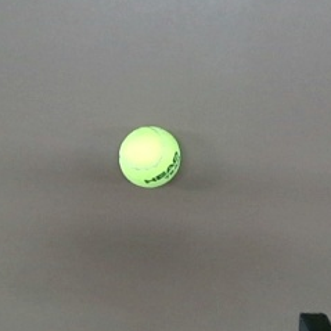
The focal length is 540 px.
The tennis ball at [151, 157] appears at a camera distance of 56.2 cm.
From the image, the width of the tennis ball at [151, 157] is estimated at 6.6 cm.
